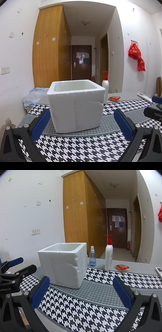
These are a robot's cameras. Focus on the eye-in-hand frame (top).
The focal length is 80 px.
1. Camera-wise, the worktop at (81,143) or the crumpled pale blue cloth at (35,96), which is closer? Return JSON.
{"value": "worktop"}
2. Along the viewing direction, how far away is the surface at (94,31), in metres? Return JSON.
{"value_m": 2.91}
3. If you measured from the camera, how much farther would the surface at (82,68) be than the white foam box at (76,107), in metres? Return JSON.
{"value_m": 3.70}
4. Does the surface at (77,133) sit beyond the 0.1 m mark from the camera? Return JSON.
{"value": true}
